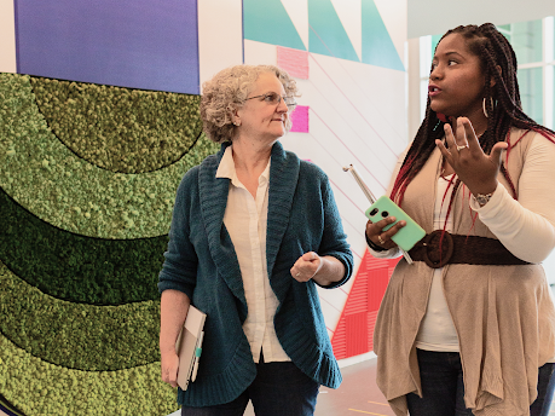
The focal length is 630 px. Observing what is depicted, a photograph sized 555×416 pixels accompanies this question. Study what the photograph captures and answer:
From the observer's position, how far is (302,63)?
401 centimetres

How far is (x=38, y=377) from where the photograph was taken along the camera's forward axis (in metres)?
2.64

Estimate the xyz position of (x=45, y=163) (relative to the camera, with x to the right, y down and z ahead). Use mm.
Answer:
(-962, -183, 2649)

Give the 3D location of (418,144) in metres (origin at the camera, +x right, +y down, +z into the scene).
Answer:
(0.36, -0.16, 1.61)

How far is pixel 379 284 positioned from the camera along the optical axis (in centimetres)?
459

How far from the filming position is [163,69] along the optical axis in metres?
3.17

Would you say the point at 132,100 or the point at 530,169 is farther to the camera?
the point at 132,100

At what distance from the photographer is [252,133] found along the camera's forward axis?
1.84 m

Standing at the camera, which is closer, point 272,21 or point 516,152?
point 516,152

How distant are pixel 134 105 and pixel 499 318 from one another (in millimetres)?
2074

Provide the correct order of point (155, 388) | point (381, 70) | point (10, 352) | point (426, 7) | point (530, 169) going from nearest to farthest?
point (530, 169) → point (10, 352) → point (155, 388) → point (381, 70) → point (426, 7)

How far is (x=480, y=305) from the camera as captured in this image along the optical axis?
1.38 metres

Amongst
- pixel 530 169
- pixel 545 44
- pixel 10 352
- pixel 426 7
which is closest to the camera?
pixel 530 169

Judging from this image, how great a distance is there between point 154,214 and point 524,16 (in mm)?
4301

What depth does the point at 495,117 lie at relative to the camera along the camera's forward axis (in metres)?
1.45

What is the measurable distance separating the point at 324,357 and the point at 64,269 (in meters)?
1.42

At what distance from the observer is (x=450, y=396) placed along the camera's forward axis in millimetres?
1468

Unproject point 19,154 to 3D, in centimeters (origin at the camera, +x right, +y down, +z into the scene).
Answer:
(-104, -22, 257)

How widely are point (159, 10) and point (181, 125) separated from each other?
0.58 m

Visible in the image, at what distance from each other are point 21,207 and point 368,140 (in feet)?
8.59

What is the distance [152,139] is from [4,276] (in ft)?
3.00

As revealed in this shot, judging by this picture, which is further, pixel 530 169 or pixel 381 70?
pixel 381 70

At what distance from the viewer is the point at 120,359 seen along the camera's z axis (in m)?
2.91
